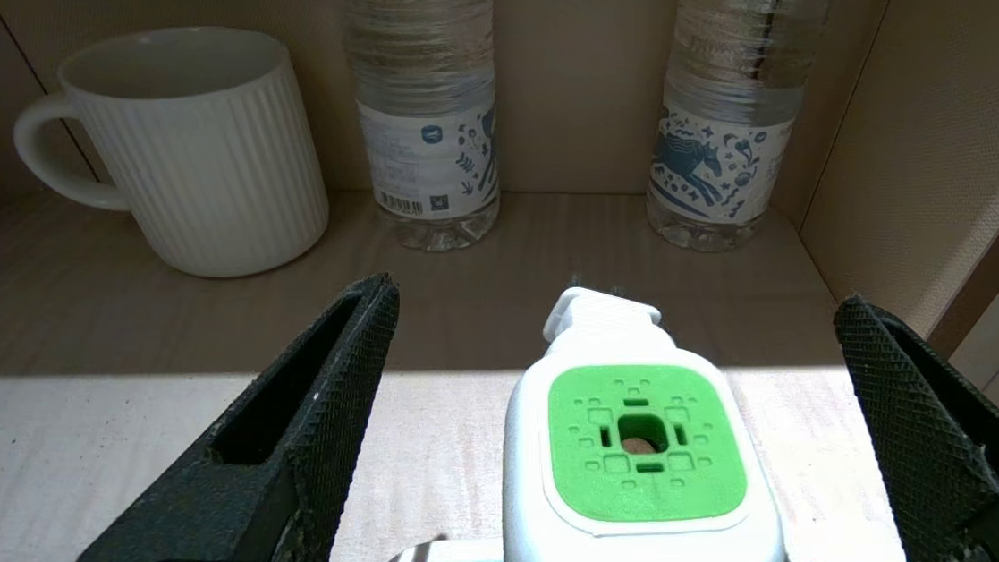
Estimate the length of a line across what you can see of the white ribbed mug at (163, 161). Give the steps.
Physical size ~ 13.6 cm
Endpoints: (53, 190), (308, 123)
Size in pixels = sqrt((308 - 53)**2 + (190 - 123)**2) = 264 px
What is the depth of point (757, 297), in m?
0.31
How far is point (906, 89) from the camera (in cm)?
27.1
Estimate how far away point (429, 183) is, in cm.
30.0
